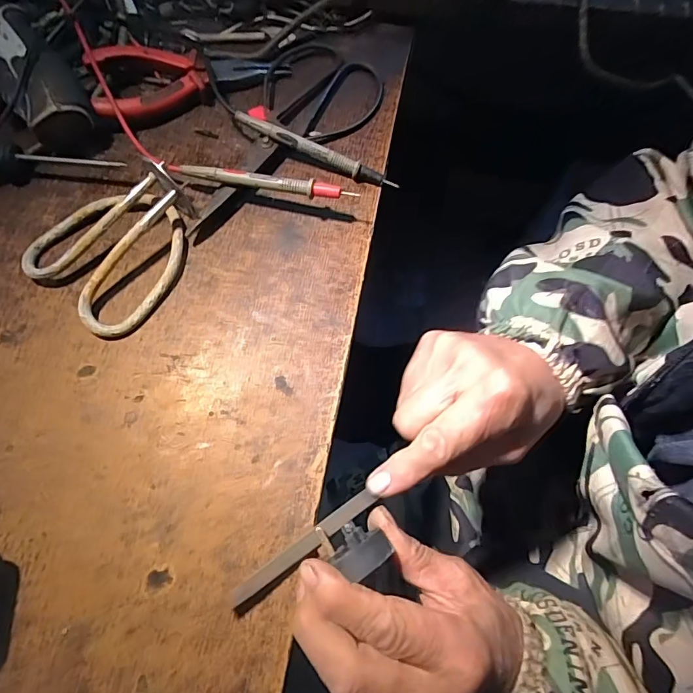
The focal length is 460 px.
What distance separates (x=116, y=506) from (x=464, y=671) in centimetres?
19.3

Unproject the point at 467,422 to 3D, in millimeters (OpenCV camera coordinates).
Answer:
(63, 40, 241)

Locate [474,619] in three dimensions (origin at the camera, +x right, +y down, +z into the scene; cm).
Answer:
(6.3, 13.4, 22.7)

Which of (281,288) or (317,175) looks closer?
(281,288)

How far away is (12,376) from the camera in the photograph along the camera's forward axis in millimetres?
277

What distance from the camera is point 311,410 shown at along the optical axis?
0.277 m

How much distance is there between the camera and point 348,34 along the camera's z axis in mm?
395

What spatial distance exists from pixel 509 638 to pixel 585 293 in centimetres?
19.5

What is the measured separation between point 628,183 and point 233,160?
12.68 inches

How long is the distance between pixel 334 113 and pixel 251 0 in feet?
0.452

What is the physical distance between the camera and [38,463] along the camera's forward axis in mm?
258

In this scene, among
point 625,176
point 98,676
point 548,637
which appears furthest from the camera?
point 625,176

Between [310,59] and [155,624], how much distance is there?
0.411 meters

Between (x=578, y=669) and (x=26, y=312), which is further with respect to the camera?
(x=26, y=312)

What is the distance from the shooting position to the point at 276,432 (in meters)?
0.272

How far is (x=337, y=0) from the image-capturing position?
37.9 centimetres

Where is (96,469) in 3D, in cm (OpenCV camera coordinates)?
(-14.0, 6.9, 25.8)

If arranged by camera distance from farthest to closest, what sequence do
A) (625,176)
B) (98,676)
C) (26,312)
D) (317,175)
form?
(625,176) → (317,175) → (26,312) → (98,676)

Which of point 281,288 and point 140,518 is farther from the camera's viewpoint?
point 281,288

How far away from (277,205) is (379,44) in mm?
197

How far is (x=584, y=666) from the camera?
0.795ft

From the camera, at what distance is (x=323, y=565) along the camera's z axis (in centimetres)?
22.1

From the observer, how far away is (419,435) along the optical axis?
9.98 inches
